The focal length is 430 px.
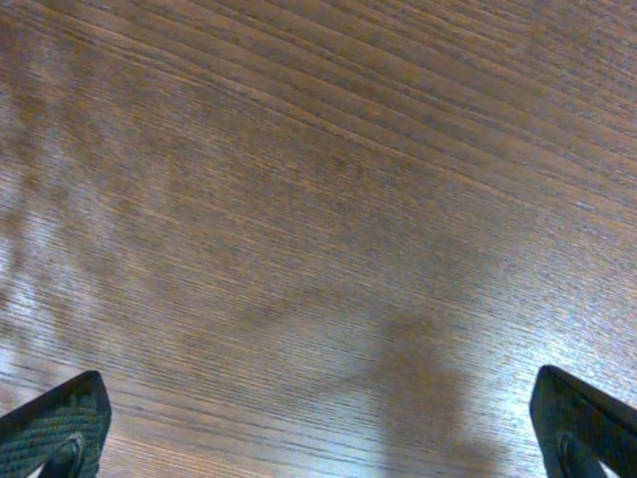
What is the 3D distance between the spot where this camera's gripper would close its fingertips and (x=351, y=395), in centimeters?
12.2

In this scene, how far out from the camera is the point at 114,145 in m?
0.17

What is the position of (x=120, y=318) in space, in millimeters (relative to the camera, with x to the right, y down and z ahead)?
(-91, 36, 199)

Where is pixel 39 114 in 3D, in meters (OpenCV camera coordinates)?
(-0.111, -0.049, 0.171)

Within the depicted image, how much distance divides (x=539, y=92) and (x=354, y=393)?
155 millimetres

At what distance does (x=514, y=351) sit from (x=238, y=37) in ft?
0.59

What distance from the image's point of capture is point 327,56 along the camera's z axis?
0.534ft

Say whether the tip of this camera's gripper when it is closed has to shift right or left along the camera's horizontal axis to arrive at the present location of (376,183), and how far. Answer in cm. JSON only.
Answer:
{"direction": "right", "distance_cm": 2.4}

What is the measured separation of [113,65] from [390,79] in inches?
4.19

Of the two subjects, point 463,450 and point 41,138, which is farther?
point 463,450

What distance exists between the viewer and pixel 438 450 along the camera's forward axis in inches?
8.62

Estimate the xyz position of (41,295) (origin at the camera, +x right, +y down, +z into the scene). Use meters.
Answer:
(-0.126, 0.026, 0.196)

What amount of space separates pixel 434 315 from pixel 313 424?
0.270 feet

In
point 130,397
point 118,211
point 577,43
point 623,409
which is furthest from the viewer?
point 130,397

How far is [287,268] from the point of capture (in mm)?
189

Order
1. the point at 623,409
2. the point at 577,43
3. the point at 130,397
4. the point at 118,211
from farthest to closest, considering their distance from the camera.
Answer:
the point at 130,397, the point at 118,211, the point at 577,43, the point at 623,409

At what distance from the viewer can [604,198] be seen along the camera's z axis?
0.582 ft

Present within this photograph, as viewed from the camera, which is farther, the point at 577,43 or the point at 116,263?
the point at 116,263

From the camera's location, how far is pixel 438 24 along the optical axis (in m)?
0.16

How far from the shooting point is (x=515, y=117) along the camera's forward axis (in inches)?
6.62

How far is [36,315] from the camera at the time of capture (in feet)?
0.65

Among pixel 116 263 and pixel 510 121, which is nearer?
pixel 510 121

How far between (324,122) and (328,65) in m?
0.02

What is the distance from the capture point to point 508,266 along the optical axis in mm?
187

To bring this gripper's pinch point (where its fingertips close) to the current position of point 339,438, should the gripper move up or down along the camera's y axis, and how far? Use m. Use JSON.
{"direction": "down", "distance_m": 0.067}

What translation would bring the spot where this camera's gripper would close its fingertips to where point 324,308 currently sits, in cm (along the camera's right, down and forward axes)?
(0.3, -0.2, 10.0)

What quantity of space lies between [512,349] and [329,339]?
0.283ft
